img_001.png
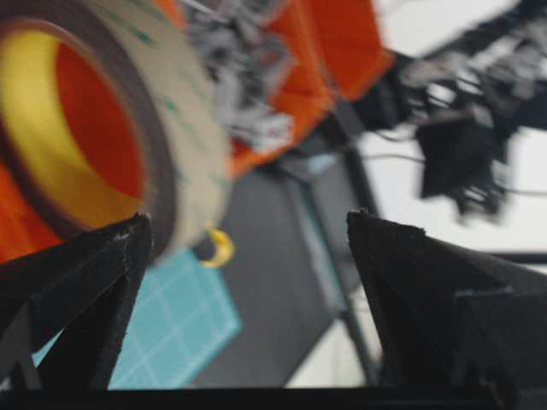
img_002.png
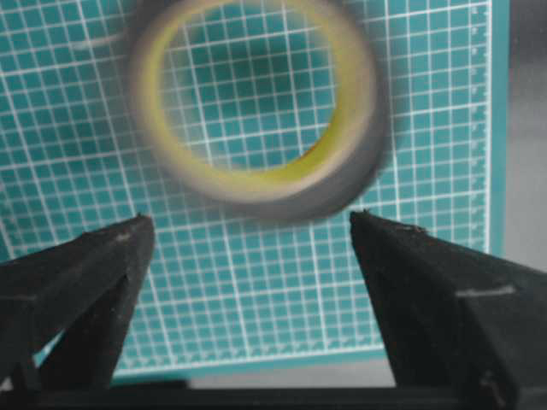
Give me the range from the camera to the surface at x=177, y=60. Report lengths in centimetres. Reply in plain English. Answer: It's about 27.6 centimetres away.
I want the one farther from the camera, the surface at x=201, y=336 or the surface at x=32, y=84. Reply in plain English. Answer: Farther: the surface at x=201, y=336
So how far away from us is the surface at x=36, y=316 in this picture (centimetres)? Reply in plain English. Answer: Approximately 9.0 centimetres.
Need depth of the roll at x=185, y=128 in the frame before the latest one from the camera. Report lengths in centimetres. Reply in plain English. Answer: The roll at x=185, y=128 in the frame before the latest one sits about 18.0 centimetres away.
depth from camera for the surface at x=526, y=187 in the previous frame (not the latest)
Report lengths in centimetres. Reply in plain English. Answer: Close to 82.8 centimetres.
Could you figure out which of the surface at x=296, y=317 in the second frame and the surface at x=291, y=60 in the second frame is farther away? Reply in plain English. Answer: Farther: the surface at x=296, y=317 in the second frame
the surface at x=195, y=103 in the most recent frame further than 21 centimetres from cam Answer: Yes
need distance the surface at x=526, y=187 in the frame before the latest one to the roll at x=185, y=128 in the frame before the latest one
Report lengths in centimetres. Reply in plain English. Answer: My estimate is 77.7 centimetres.
